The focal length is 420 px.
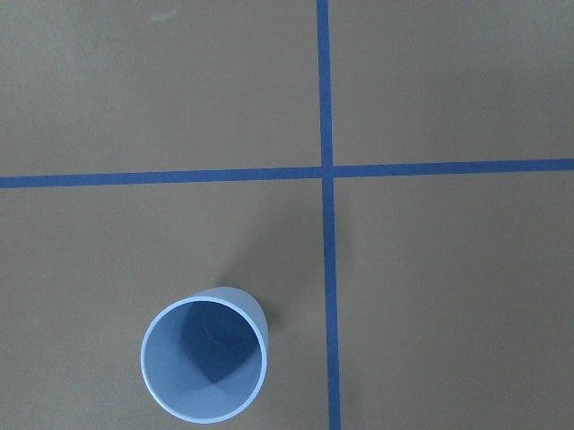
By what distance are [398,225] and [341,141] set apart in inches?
3.43

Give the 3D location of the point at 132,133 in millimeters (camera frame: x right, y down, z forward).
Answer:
(-137, -75, 368)

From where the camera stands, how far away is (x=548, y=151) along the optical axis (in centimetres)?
35.4

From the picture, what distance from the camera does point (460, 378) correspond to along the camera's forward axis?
1.170ft

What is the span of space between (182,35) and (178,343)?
260 millimetres

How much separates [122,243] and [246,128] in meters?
0.149

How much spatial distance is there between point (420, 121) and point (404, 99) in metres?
0.023

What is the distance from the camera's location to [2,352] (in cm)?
37.2

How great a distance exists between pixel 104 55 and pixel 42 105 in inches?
2.81

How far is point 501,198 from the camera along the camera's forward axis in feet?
1.165

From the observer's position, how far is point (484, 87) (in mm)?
356

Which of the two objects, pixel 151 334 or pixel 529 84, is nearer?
pixel 151 334

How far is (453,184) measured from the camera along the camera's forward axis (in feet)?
1.170

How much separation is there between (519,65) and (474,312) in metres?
0.214

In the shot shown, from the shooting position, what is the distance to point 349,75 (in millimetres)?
360

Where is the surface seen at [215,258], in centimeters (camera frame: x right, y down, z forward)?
(-6.3, 3.6, 36.5)

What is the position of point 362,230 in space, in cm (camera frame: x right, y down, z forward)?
(6.5, 1.1, 36.0)

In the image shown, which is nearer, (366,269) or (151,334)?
(151,334)

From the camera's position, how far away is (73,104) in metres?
0.370

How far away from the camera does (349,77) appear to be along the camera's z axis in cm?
36.0
